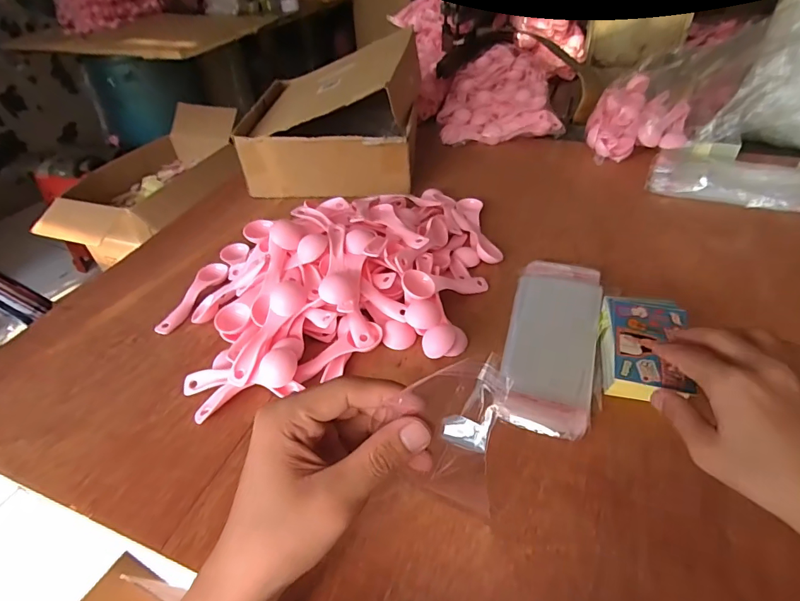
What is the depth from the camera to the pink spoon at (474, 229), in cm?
59.5
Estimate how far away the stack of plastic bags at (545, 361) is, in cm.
44.4
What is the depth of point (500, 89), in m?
0.848
